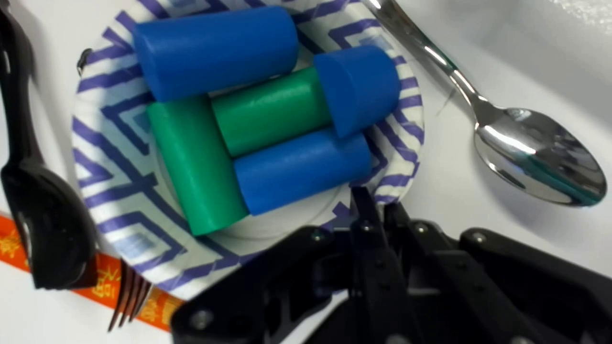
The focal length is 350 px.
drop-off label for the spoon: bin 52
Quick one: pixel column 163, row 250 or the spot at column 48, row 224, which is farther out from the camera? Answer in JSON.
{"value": "spot at column 48, row 224"}
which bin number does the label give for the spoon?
The label gives bin 52 for the spoon.
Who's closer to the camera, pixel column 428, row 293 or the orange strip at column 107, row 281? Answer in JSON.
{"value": "pixel column 428, row 293"}
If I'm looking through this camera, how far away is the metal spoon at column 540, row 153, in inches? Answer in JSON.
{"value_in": 6.4}
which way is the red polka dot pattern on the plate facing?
The plate doesn't have red polka dots; its pattern is blue-purple angular lines on white.
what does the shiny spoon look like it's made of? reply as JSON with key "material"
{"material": "metal"}
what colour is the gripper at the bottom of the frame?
black
